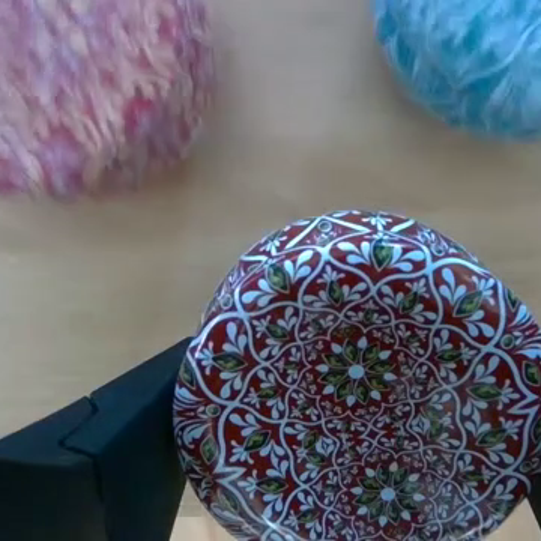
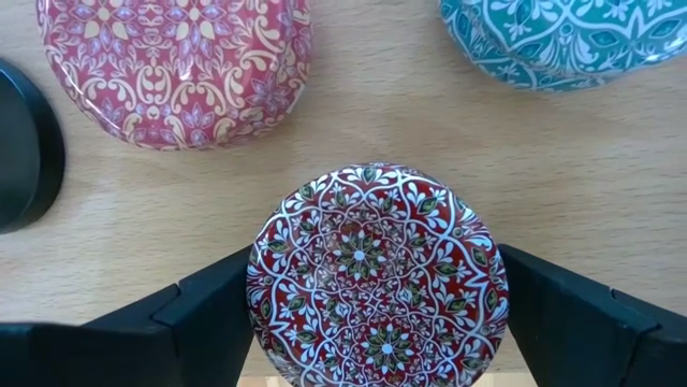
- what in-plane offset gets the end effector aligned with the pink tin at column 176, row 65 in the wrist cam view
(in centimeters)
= left 4.9, up 5.7
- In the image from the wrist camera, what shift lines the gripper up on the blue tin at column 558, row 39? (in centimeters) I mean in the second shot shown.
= right 3.1, up 6.1
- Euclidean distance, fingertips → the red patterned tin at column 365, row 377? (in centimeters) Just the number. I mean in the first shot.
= 3.6
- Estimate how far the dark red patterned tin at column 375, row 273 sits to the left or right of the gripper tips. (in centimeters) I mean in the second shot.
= left 0.4
